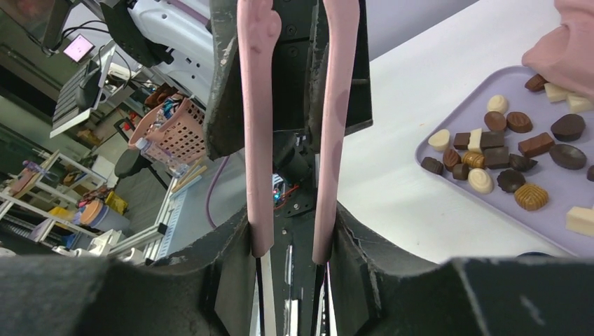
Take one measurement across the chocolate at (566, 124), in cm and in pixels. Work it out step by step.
Real size ≈ 3.3 cm
Edge pixels: (564, 115), (572, 140)
Size in the image = sqrt((572 - 564)^2 + (140 - 115)^2) = 26 px
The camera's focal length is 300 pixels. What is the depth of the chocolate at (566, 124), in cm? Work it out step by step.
Distance from the camera = focal length * real size / size in the image = 300 * 3.3 / 26 = 38.1 cm
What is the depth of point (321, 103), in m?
0.106
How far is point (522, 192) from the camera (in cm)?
35.4
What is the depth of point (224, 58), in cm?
12.8
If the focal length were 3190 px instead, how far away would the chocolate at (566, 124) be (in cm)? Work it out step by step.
Distance from the camera = focal length * real size / size in the image = 3190 * 3.3 / 26 = 404.9 cm
